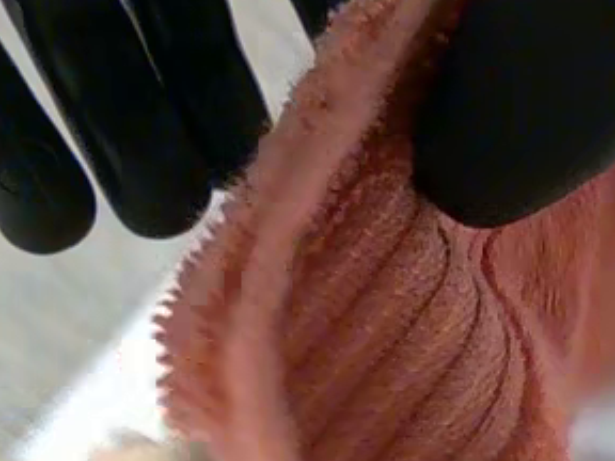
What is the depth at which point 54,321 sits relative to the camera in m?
0.551

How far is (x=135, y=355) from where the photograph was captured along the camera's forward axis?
1.699 feet

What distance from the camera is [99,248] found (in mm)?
556

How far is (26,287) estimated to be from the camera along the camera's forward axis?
541 millimetres

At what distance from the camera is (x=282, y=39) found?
0.589 m

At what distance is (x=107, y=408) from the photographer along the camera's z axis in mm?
484

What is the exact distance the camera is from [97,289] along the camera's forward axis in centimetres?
55.9
